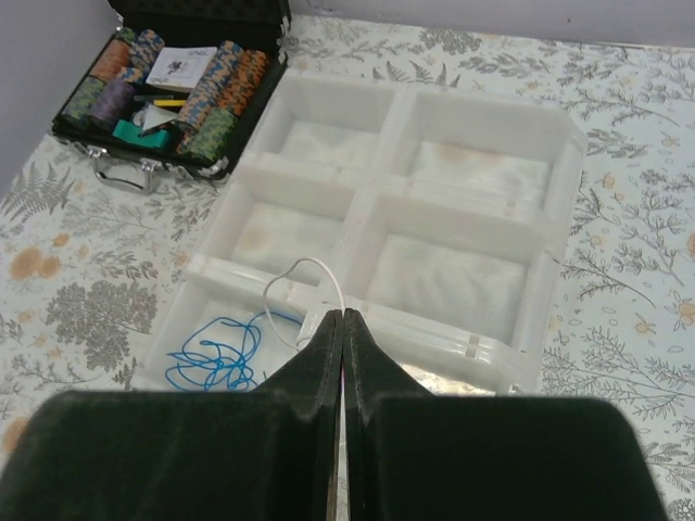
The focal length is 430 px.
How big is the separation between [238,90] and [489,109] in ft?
1.006

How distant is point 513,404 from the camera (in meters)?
0.034

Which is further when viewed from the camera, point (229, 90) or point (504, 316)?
point (229, 90)

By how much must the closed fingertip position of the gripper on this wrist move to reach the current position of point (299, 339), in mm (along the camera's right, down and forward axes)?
(-39, 42, 201)

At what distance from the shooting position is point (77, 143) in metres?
0.572

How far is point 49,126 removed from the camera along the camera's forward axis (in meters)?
0.699

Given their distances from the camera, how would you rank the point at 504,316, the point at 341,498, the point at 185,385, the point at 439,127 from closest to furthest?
the point at 341,498, the point at 504,316, the point at 185,385, the point at 439,127

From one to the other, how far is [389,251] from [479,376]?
15.5 cm

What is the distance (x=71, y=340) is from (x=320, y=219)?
1.064ft

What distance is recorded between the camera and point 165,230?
52.4cm

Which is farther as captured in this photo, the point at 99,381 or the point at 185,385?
the point at 99,381

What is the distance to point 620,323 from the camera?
37.7 cm

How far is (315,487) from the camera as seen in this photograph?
58 millimetres

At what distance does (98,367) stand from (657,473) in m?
0.542

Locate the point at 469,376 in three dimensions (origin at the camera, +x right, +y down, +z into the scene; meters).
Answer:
(0.109, 0.099, 0.381)

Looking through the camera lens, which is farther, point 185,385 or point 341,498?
point 185,385

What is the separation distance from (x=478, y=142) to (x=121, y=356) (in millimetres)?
458

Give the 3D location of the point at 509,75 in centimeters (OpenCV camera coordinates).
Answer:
(19.3, -22.6, 50.5)

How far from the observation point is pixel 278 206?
0.497 m

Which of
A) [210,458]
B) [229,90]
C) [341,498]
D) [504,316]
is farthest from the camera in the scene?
[229,90]

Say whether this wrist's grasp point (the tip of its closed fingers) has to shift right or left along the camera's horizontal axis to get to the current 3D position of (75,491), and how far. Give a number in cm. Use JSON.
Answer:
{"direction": "left", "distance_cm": 1.8}

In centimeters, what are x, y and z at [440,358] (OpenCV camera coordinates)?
(7.4, 7.5, 34.0)

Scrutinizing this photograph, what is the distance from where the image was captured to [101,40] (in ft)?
2.437

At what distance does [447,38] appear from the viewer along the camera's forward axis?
0.548m

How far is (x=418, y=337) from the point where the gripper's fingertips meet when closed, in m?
0.193

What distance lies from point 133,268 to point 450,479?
0.553 meters

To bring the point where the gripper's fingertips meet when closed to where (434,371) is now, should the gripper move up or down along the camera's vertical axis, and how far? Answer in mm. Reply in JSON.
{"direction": "down", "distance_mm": 79}
